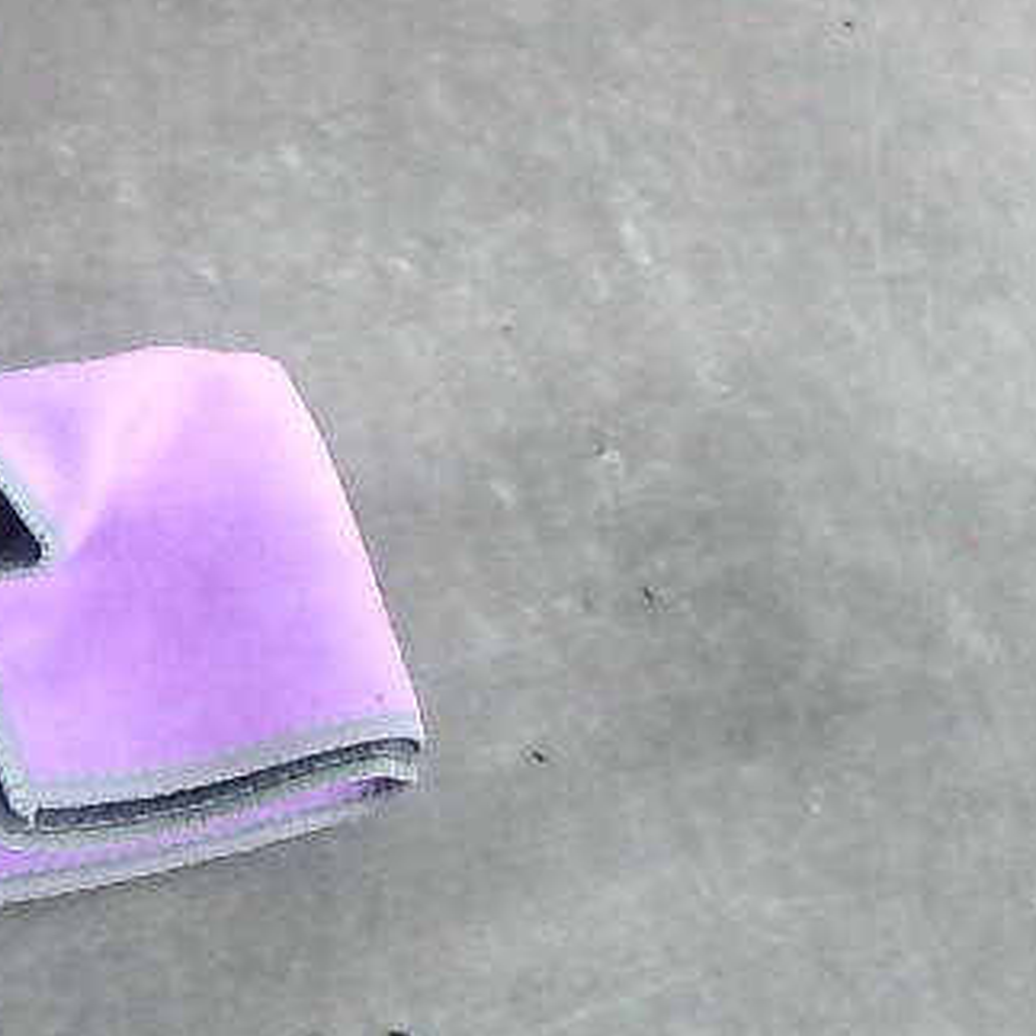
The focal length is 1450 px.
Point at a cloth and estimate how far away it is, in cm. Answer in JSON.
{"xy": [129, 652], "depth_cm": 34.1}
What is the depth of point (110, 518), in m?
0.35
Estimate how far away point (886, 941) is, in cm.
43.6
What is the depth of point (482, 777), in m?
0.39
